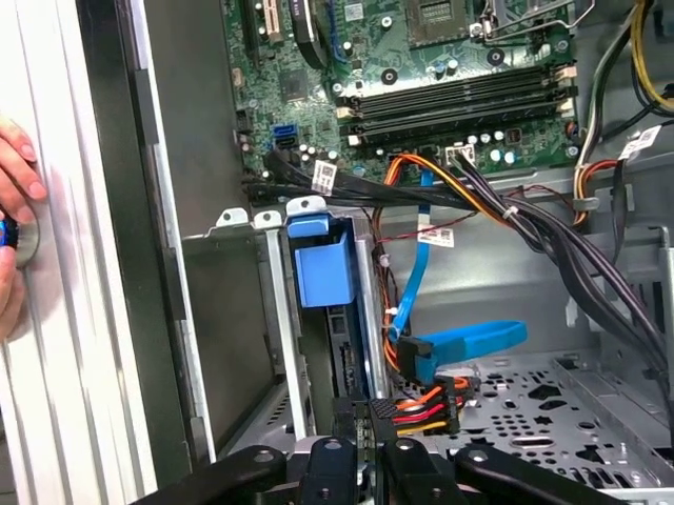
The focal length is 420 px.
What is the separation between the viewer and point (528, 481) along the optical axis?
0.310ft

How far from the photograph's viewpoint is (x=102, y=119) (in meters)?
0.175

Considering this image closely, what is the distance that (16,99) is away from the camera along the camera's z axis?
1.259 feet

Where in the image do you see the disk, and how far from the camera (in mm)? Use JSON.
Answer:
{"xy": [343, 357], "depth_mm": 191}

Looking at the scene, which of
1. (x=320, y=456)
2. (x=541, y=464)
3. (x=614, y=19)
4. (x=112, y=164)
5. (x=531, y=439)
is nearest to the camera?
(x=320, y=456)

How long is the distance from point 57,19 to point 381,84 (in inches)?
11.90

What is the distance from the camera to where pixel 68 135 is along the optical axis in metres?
0.377

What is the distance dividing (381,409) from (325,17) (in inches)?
10.11

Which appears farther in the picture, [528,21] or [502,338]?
[528,21]

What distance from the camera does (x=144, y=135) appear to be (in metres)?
0.178

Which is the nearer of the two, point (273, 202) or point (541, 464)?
point (541, 464)

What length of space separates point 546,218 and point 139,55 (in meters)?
0.226

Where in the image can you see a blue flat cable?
(463, 341)

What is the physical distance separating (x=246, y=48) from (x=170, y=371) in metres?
0.251

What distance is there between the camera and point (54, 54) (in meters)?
0.373

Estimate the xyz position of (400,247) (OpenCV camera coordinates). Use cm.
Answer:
(5.3, -0.7, 33.5)

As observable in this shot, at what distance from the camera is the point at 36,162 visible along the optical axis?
0.385m

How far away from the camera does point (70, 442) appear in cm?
40.3

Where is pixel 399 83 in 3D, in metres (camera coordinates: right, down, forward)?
(0.048, -0.128, 0.308)
